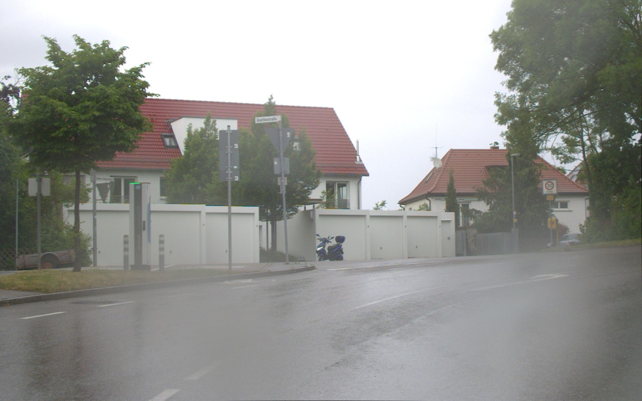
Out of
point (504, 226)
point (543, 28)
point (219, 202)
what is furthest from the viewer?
point (504, 226)

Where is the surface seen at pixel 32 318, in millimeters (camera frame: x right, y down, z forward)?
(-3644, 1551, 14584)

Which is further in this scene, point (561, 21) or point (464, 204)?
point (464, 204)

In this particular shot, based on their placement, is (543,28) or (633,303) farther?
(543,28)

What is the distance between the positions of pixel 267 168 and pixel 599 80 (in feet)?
51.7

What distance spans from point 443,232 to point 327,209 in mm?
9169

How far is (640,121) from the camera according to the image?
1774 inches

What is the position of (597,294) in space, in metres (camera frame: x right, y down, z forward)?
(4.08, 1.43, 16.77)

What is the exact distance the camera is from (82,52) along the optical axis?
876 inches

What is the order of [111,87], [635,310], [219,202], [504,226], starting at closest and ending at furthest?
[635,310] → [111,87] → [219,202] → [504,226]

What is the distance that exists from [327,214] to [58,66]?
3554 centimetres

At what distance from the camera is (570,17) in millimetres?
43715

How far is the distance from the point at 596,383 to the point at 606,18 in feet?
110

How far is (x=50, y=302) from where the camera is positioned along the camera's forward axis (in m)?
17.2

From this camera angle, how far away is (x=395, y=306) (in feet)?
51.4

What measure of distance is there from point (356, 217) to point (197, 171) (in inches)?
370

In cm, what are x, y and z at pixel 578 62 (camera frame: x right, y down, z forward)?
(1110, -569, 4890)

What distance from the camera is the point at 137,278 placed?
821 inches

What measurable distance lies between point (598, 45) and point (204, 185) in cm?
2498

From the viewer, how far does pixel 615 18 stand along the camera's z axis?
132 ft

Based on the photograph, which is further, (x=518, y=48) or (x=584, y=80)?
(x=518, y=48)

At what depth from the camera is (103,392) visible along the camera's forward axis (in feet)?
28.6

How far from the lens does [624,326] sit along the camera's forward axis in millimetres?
13067
